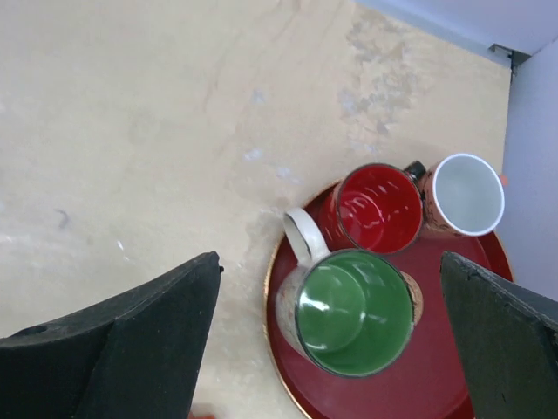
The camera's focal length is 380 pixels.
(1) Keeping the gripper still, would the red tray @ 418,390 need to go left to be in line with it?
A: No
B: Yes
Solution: B
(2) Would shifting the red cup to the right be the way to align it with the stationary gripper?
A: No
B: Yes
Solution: A
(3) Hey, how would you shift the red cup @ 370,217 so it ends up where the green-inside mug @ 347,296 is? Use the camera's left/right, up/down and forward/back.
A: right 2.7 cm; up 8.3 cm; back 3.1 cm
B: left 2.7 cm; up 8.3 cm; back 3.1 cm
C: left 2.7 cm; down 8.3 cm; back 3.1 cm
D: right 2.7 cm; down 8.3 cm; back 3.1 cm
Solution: C
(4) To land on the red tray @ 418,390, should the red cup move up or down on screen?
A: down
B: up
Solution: A
